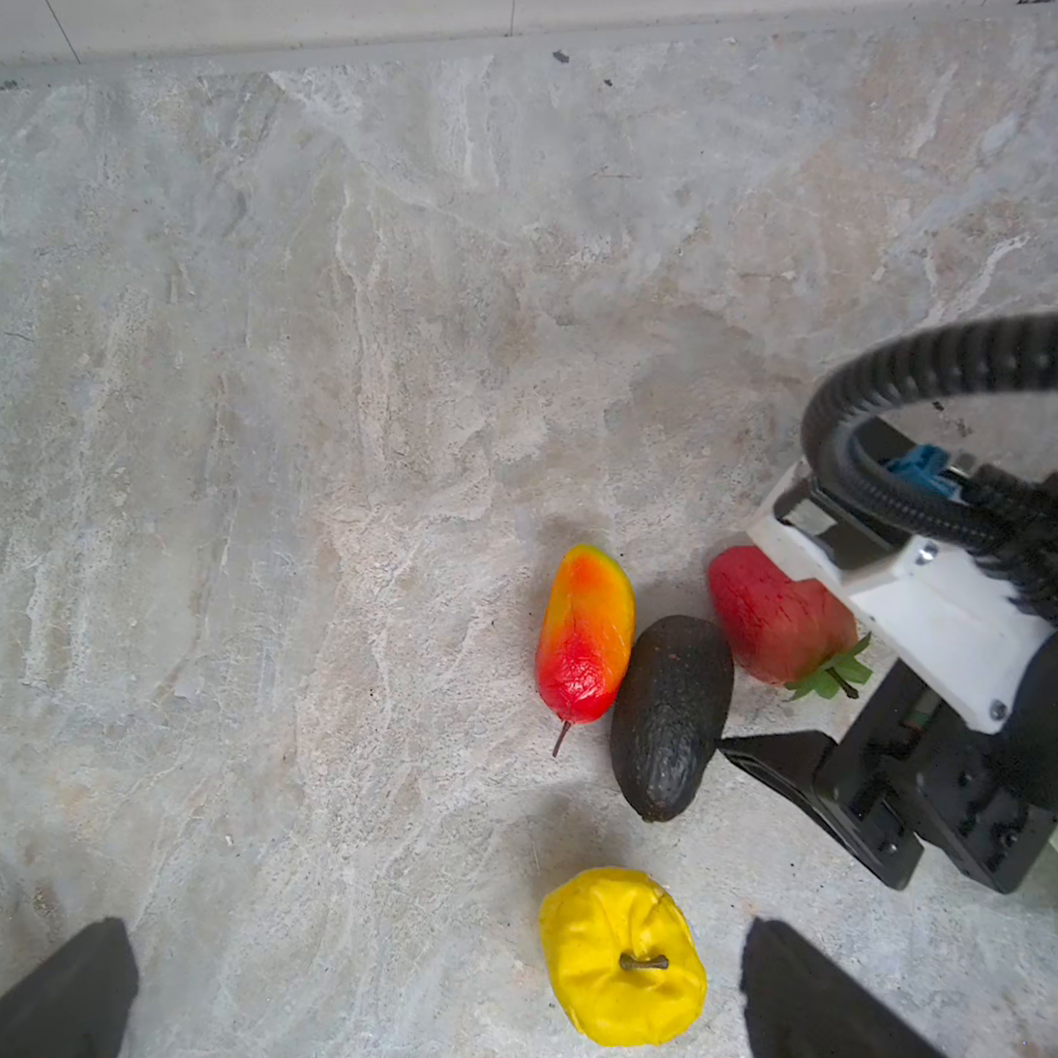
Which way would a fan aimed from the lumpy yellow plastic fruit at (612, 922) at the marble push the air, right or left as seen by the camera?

left

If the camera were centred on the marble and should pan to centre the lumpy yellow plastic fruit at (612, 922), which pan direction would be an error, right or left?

left

